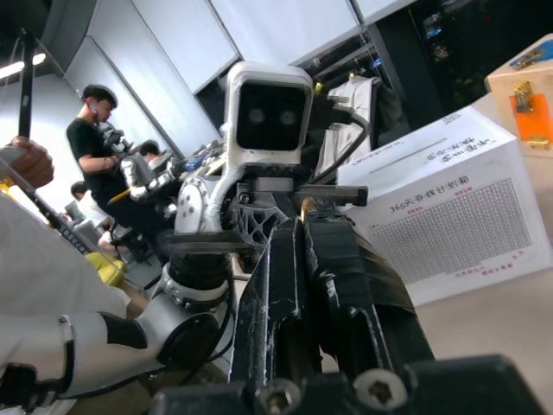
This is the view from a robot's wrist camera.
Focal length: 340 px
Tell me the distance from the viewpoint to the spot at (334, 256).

~67 millimetres

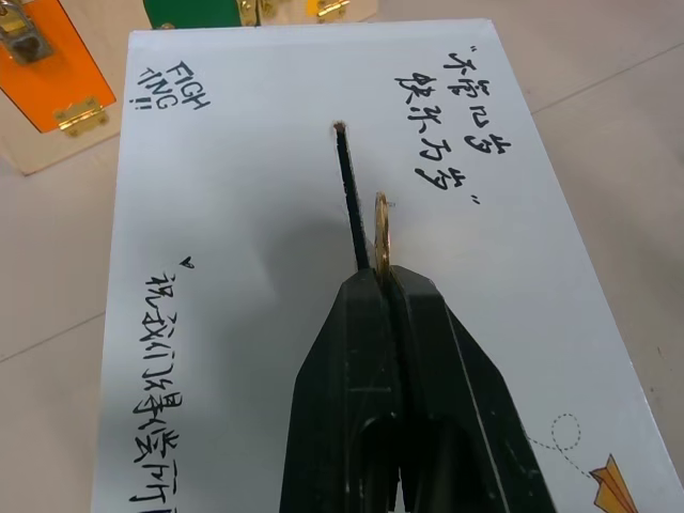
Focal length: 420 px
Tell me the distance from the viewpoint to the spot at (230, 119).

~127 millimetres

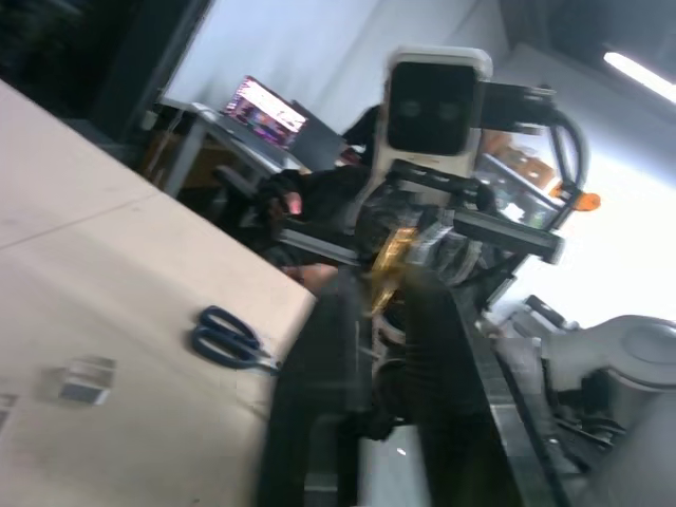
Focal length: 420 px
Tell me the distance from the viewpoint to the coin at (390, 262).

~103 millimetres

